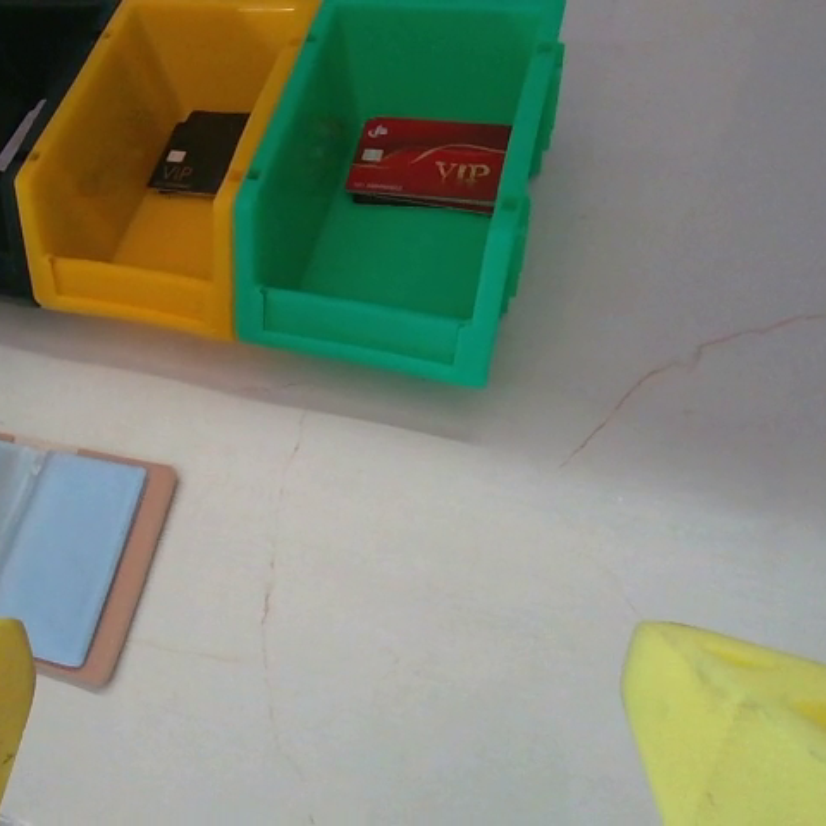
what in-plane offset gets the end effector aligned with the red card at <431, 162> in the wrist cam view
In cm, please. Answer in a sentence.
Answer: It needs 5.6 centimeters right and 2.9 centimeters up.
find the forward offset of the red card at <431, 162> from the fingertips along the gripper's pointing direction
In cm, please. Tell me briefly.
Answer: Around 31.7 centimeters forward.
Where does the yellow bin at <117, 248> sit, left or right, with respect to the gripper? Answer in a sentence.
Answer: For the yellow bin at <117, 248>, it's left.
